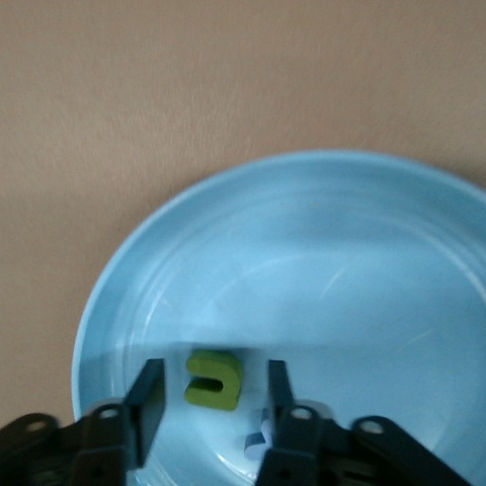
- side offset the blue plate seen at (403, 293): right by 8 centimeters
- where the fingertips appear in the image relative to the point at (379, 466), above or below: above
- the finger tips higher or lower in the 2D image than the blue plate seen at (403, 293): lower
